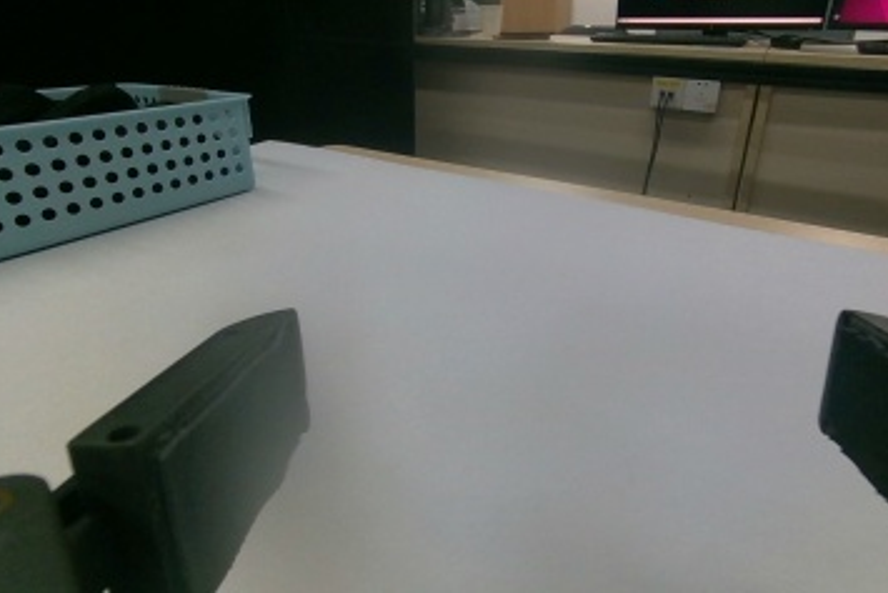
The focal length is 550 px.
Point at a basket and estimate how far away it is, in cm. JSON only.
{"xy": [93, 173], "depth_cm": 38.5}
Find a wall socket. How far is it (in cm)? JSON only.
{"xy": [694, 93], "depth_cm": 137.0}
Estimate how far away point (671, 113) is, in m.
1.439
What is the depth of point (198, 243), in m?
0.390
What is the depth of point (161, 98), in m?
0.531
